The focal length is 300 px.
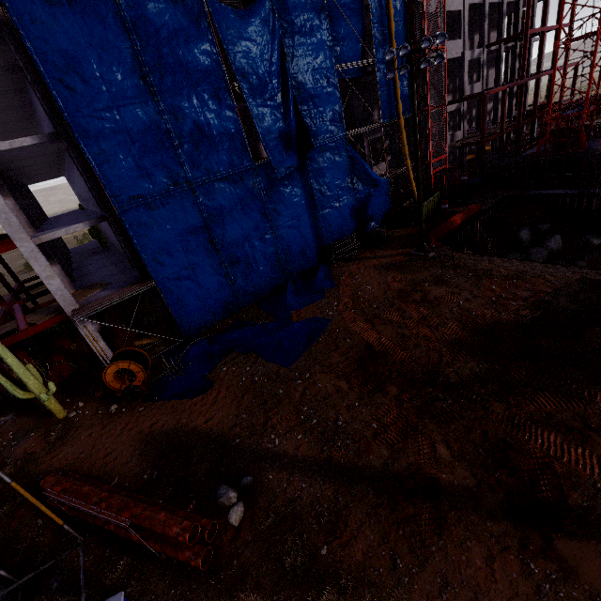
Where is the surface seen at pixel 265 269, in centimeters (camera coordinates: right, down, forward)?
(-237, -212, 2025)

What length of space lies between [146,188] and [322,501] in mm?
15420

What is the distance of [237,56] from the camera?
51.6ft

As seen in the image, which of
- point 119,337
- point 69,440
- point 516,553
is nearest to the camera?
point 516,553

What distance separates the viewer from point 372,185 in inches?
949

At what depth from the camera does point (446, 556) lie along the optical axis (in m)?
6.80

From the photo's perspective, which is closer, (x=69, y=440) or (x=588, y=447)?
(x=588, y=447)

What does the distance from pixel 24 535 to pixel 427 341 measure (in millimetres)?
15956

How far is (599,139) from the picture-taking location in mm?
25109

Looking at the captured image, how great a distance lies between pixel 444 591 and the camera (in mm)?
6336

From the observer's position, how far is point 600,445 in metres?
7.98

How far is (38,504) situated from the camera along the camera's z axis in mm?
7973

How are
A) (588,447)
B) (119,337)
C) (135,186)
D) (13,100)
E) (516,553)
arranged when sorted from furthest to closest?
(13,100)
(119,337)
(135,186)
(588,447)
(516,553)

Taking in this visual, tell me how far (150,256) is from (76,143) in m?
6.00

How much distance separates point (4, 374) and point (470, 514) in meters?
20.4

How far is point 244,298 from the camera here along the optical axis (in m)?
19.9

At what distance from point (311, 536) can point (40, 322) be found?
1637 cm

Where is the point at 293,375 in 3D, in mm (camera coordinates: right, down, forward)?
(-310, 3282, 13211)

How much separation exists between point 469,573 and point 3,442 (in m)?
19.3

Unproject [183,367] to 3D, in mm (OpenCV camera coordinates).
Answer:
(-6103, 3505, 15688)

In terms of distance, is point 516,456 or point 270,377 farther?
point 270,377

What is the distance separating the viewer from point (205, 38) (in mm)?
14875
